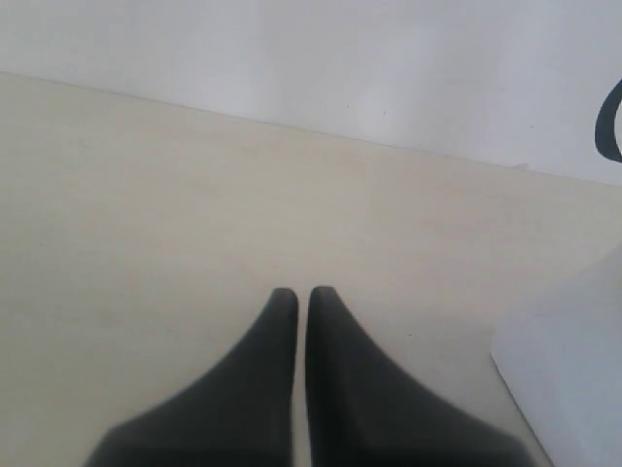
- How far does the spot at (240, 254) sit from the spot at (219, 331)?
A) 3.7 inches B) 2.5 inches
- A
- Quick one: depth of the spot at (337, 347)?
A) 15.5 inches B) 3.4 inches C) 1.6 inches D) 7.2 inches
- B
- Between the spot at (563, 42) and the spot at (501, 265), what's closest to the camera?
A) the spot at (501, 265) B) the spot at (563, 42)
- A
- Looking at this photo, what's the depth of the spot at (240, 254)?
A) 26.2 inches B) 39.4 inches C) 59.4 inches D) 17.4 inches
- D
- Depth estimate for the spot at (545, 162), please.
A) 29.7 inches B) 12.3 inches C) 19.1 inches D) 7.9 inches
- A
- What's the distance to the spot at (219, 331) from the camera position?
A) 35.6 inches B) 9.0 inches C) 14.2 inches D) 22.5 inches
- C
